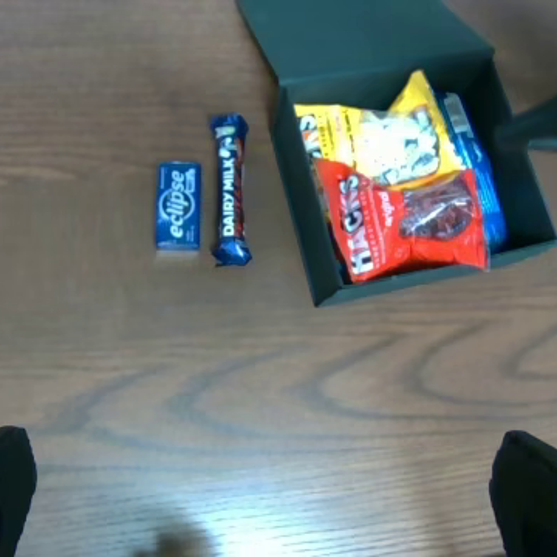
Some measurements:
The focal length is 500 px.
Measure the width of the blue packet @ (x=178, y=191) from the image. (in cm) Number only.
3.8

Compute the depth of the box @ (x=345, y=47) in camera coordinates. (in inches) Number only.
17.9

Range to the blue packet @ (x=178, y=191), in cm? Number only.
44.9

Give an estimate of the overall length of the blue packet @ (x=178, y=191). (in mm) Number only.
82

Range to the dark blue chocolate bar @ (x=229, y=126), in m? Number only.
0.465

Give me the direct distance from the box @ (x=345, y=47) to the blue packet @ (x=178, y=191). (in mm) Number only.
200

